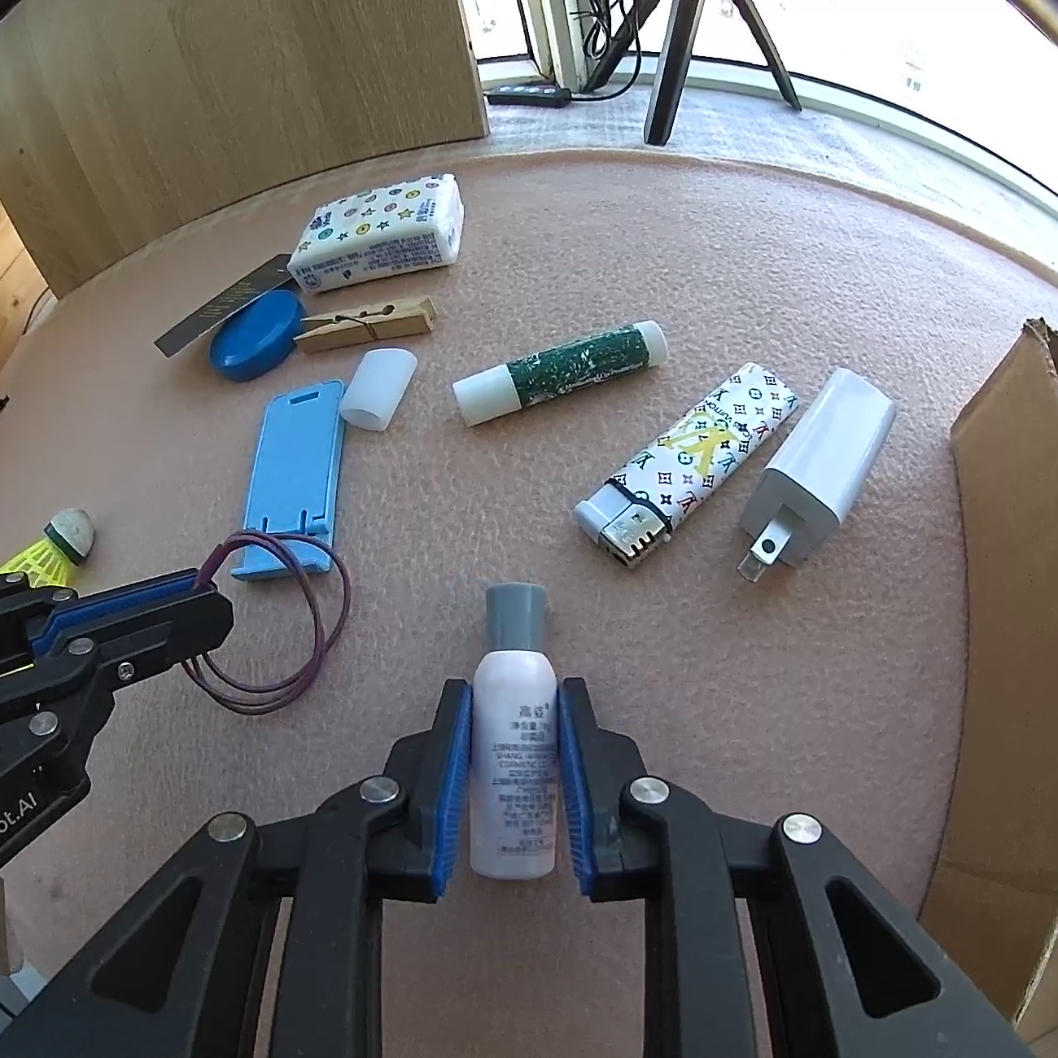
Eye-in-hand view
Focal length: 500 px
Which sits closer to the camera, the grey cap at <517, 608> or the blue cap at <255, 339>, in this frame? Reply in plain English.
The grey cap is nearer.
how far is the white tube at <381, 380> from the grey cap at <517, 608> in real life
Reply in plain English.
Best guess: 97 mm.
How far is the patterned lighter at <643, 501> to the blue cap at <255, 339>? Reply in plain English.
About 178 mm.
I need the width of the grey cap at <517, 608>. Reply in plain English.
15 mm wide.
